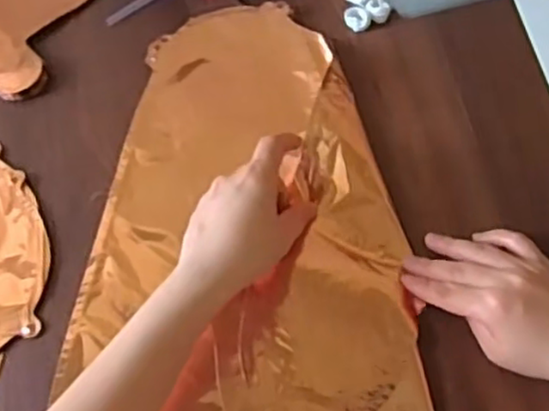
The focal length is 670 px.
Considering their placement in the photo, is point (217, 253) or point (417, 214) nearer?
point (217, 253)

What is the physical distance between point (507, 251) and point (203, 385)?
0.747 ft

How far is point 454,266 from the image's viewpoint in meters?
0.442

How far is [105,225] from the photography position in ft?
1.690

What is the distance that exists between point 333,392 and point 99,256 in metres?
0.195

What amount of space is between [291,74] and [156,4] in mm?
135

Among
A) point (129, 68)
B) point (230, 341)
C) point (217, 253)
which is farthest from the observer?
point (129, 68)

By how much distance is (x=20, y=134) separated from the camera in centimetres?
55.6

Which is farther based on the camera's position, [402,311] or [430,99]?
[430,99]

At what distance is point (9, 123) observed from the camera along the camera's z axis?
56.1cm

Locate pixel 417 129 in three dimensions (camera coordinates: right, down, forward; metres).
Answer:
(0.113, -0.060, 0.521)

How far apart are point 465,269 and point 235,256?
0.151 meters

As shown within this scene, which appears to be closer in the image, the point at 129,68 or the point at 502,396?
the point at 502,396

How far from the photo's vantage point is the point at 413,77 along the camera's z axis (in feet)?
1.774

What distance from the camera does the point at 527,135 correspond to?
0.509 metres

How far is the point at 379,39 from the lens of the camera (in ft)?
1.840

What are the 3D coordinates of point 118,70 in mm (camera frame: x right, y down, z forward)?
(-121, -107, 573)

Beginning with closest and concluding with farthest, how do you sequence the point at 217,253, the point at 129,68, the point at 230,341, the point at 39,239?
the point at 217,253
the point at 230,341
the point at 39,239
the point at 129,68

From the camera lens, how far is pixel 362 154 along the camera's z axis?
1.658 feet

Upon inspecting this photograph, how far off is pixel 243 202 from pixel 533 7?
0.318 metres

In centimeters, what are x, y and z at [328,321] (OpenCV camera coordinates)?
(3.8, 7.9, 45.4)

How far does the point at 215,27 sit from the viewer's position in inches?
22.81

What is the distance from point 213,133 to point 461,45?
21.6 cm
